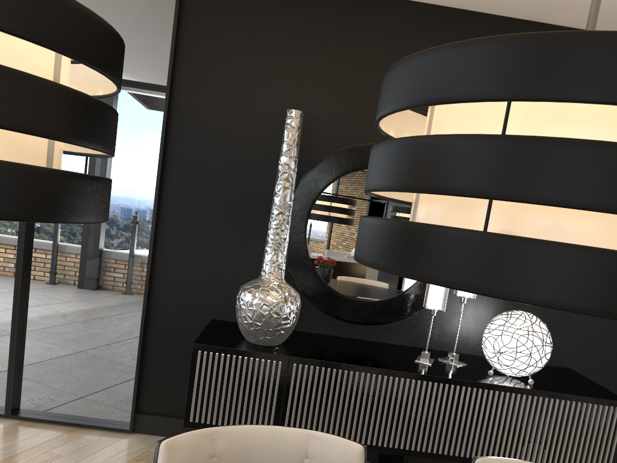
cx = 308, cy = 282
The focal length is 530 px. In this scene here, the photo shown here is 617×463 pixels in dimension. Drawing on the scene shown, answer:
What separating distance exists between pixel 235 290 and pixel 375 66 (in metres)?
1.52

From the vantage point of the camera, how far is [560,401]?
270cm

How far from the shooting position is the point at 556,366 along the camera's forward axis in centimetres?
330

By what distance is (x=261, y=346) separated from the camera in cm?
274

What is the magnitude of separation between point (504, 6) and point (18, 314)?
10.6ft

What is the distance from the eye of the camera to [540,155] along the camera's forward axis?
1.68ft

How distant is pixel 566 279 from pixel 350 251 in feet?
8.69

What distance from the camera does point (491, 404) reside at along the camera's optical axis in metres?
2.69

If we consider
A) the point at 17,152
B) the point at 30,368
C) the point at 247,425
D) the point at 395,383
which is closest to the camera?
the point at 17,152

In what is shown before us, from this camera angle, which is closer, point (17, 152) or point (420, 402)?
point (17, 152)

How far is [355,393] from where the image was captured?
8.75 feet

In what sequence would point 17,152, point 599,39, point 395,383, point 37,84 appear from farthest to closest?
point 395,383 → point 17,152 → point 37,84 → point 599,39

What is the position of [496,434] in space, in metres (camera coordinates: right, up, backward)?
(0.96, -0.78, -2.71)

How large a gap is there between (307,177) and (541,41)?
261 centimetres

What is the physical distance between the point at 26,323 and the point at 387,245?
10.1 ft

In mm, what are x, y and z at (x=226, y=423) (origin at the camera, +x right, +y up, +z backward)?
(-412, -705, -2663)

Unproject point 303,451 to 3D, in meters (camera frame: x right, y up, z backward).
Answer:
(-0.01, -0.52, -1.64)

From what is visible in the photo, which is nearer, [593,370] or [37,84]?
[37,84]

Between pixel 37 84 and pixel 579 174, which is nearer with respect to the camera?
pixel 579 174

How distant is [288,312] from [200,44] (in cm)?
160

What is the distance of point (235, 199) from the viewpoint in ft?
10.2

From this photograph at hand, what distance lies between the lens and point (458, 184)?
22.1 inches

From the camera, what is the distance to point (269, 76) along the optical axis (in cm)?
303
